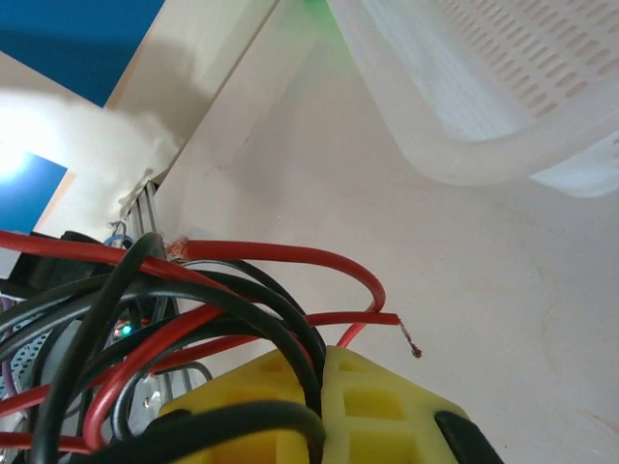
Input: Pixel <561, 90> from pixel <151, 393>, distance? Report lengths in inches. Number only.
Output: 16.9
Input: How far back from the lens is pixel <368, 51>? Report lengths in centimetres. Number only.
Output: 16.4
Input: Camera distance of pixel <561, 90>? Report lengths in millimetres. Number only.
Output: 199
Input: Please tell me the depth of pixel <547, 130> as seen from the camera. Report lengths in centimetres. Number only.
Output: 9.3
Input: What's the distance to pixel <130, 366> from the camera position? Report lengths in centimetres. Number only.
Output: 7.9
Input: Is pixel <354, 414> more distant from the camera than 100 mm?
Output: No.
